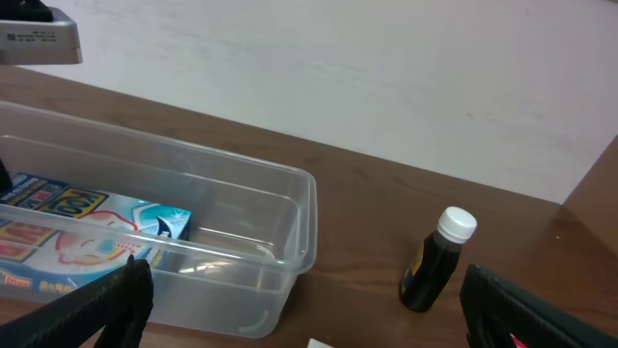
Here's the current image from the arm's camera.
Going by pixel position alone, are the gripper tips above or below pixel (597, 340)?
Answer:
above
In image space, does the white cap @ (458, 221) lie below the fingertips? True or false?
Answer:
false
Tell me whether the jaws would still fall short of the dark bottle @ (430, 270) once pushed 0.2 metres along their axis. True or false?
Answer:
false
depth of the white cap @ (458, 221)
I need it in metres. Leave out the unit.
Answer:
0.278
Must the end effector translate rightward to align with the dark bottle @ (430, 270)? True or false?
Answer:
true
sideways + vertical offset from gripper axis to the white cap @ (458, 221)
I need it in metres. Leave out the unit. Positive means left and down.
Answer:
(-0.134, 0.084)
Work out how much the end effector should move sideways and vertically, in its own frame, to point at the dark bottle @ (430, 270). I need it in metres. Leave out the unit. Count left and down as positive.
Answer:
(-0.117, 0.136)
